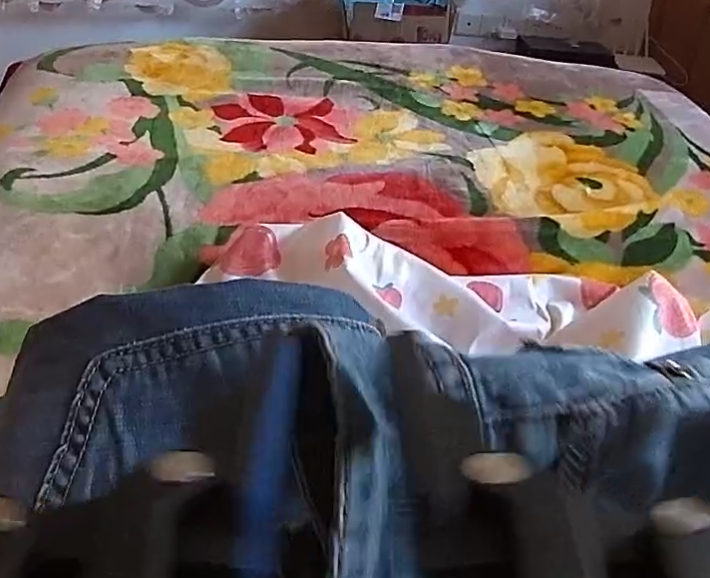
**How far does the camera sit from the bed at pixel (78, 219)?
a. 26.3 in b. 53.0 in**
a

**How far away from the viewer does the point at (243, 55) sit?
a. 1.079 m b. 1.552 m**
a

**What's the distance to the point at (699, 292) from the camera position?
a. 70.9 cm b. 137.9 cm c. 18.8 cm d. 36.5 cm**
a

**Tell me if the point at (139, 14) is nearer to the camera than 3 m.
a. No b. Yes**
b

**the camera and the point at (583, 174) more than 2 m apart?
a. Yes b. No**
b

